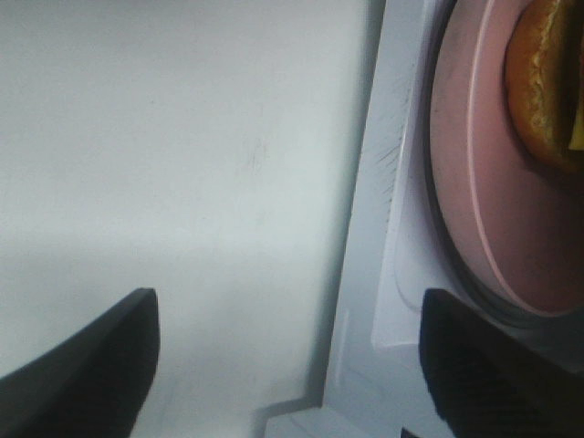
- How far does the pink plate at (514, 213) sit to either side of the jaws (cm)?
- 13.1 cm to the right.
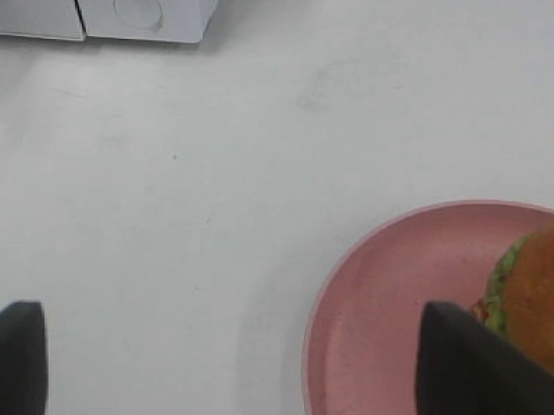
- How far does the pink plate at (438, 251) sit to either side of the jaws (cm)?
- 11.8 cm to the right.
